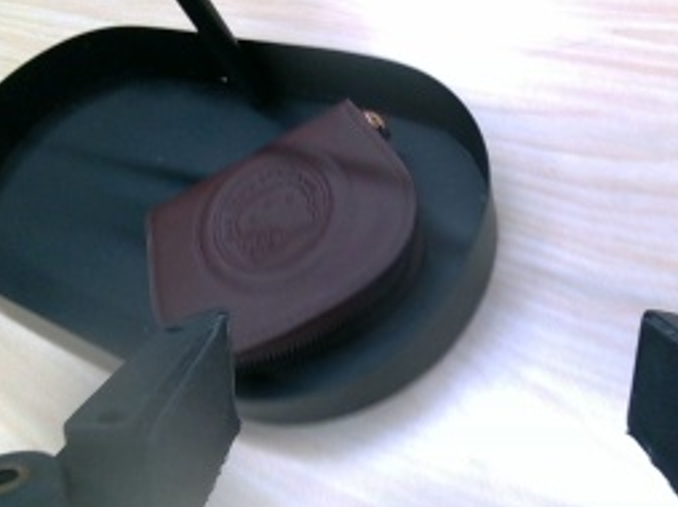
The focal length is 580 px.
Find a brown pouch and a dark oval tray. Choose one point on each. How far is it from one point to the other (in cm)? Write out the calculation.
Brown pouch: pixel (284, 246), depth: about 21.0 cm
Dark oval tray: pixel (116, 118), depth: about 32.1 cm
Offset in the image plane: about 14.0 cm
Depth offset = 32.1 - 21.0 = 11.1 cm
Straight-line distance = sqrt(offset in the image plane^2 + depth offset^2) = sqrt(14.0^2 + 11.1^2) = 17.9 cm
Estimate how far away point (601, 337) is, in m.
0.194
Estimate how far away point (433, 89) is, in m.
0.228
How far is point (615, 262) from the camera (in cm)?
20.4
